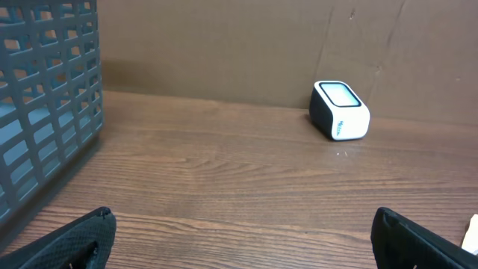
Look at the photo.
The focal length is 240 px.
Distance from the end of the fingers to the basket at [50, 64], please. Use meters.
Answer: 0.286 m
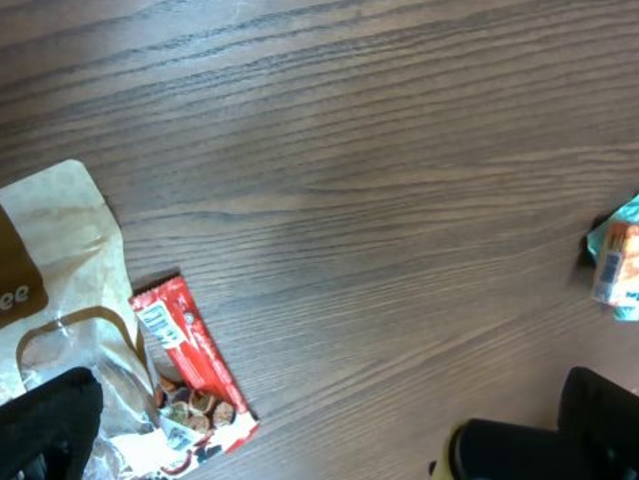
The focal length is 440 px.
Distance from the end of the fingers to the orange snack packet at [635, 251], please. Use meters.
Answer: 0.402 m
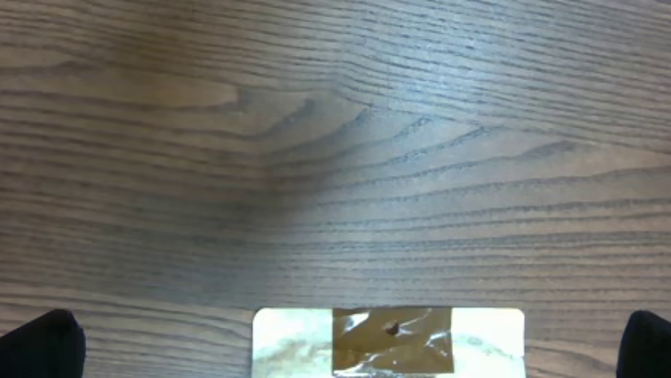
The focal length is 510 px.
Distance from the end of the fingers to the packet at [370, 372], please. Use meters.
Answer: 0.204 m
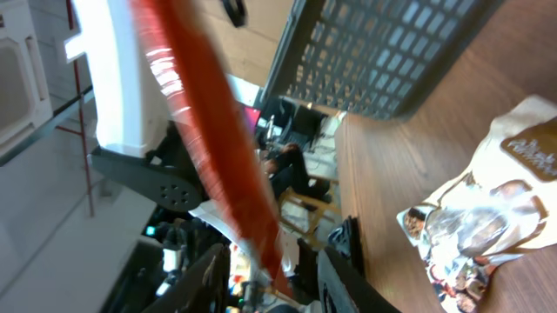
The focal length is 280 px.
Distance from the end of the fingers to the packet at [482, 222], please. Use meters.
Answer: 0.289 m
